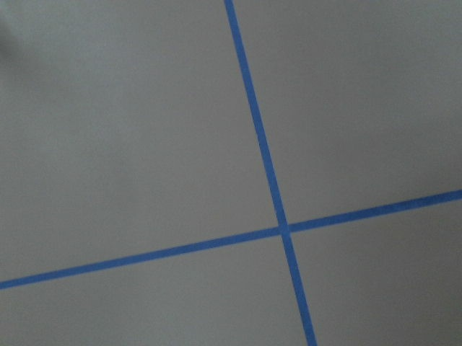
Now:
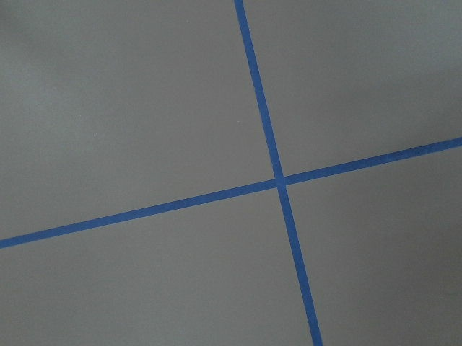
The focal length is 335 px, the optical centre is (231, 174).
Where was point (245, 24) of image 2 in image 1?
[250, 69]
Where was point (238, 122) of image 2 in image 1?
[242, 169]
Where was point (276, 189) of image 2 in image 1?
[280, 236]
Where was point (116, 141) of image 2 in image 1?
[126, 186]
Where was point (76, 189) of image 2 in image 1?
[90, 232]
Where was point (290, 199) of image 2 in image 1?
[294, 247]
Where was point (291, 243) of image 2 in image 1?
[296, 291]
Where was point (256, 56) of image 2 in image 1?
[260, 102]
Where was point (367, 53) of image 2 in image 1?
[375, 97]
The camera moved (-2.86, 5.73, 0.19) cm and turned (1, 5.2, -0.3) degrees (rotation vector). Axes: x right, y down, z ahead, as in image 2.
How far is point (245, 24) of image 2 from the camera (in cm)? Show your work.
Match in image 1: (250, 69)
Lens distortion: small
Corrected for the turn = (250, 69) rotated by (-1, -5.2, 0.3) degrees = (220, 76)
Disparity in y = 76 - 24 = 52 px
Pixels from centre = 76 - 174 = -98 px
Depth = (focal length × move down - pixels from centre × move ahead) / disparity = (335 × 5.73 - (-98) × 0.19) / 52 = (1919.55 - (-18.62)) / 52 = 1938.17 / 52 = 37.3 cm
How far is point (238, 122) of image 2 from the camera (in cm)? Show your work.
Match in image 1: (242, 169)
Lens distortion: small
Corrected for the turn = (242, 169) rotated by (-1, -5.2, 0.3) degrees = (212, 175)
Disparity in y = 175 - 122 = 53 px
Pixels from centre = 175 - 174 = 1 px
Depth = (focal length × move down - pixels from centre × move ahead) / disparity = (335 × 5.73 - 1 × 0.19) / 53 = (1919.55 - 0.19) / 53 = 1919.36 / 53 = 36.2 cm
